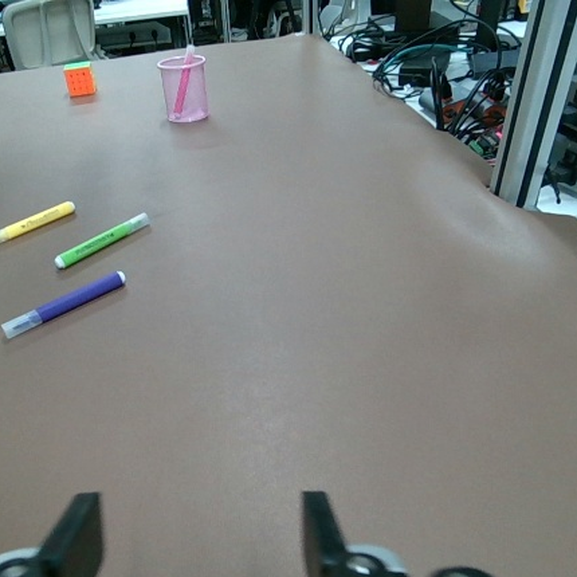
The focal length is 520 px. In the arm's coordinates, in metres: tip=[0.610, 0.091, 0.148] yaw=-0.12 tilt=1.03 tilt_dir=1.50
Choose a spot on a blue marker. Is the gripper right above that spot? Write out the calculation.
Blue marker: pixel (114, 281)
Going straight down, the gripper lands: below the picture
Error right in the picture ~ -0.122 m
Error up in the picture ~ 0.365 m
Picture right, in the arm's axes = (cos(yaw), sin(yaw)) = (cos(-0.12), sin(-0.12)) = (0.993, -0.120)
Picture up, in the arm's axes = (-sin(yaw), cos(yaw)) = (0.120, 0.993)
Move = error right * picture right + error up * picture up = -0.122 * (0.993, -0.120) + 0.365 * (0.120, 0.993) = (-0.077, 0.377) m
New position = tip + move = (0.610, 0.091) + (-0.077, 0.377) = (0.533, 0.468) m
Distance to move = sqrt((-0.077)**2 + 0.377**2) = 0.385 m
Lined up (within 0.02 m)? 0.385 >= 0.02, so no
